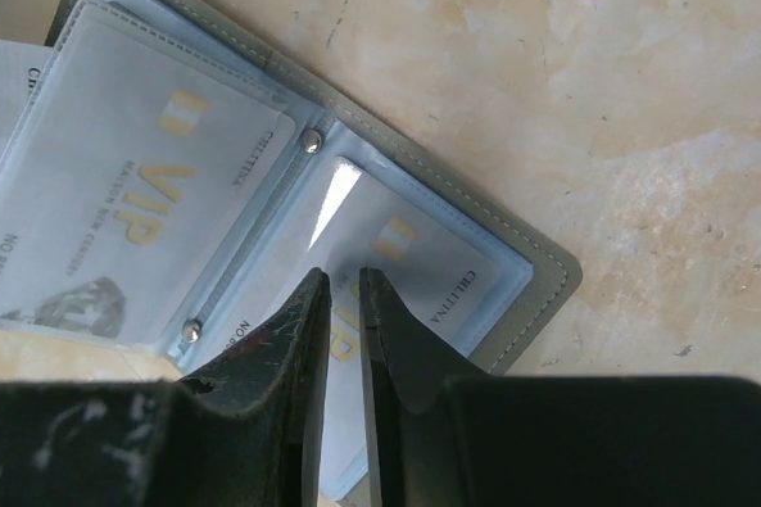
> A puck slides from the silvery credit card at (x=143, y=153) horizontally toward the right border of the image. Will it go over the image's central vertical line?
Yes.
> Which vertical edge of the picture, right or left, is nearest to the silvery credit card at (x=143, y=153)?
Left.
